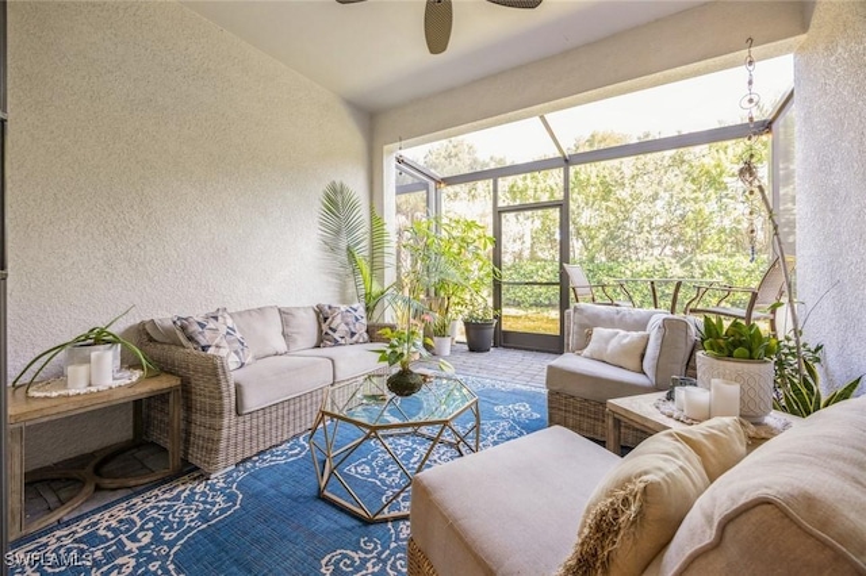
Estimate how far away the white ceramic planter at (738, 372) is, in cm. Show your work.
Edges: (697, 385), (774, 385)
Real size ≈ 28.8 cm
Size in pixels = 774 - 697 = 77 px
Focal length ≈ 370 px
Depth = focal length · real size / size in pixels = 370 · 28.8 / 77 = 138.4 cm
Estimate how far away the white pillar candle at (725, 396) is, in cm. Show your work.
Edges: (722, 378), (722, 416)
Real size ≈ 14.1 cm
Size in pixels = 416 - 378 = 38 px
Depth = focal length · real size / size in pixels = 370 · 14.1 / 38 = 137.3 cm
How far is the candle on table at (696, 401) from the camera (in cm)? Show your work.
Edges: (696, 386), (696, 421)
Real size ≈ 13.5 cm
Size in pixels = 421 - 386 = 35 px
Depth = focal length · real size / size in pixels = 370 · 13.5 / 35 = 142.7 cm
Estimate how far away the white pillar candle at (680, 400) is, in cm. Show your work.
Edges: (680, 386), (679, 411)
Real size ≈ 10.5 cm
Size in pixels = √((680 - 679)² + (411 - 386)²) = 25 px
Depth = focal length · real size / size in pixels = 370 · 10.5 / 25 = 155.4 cm
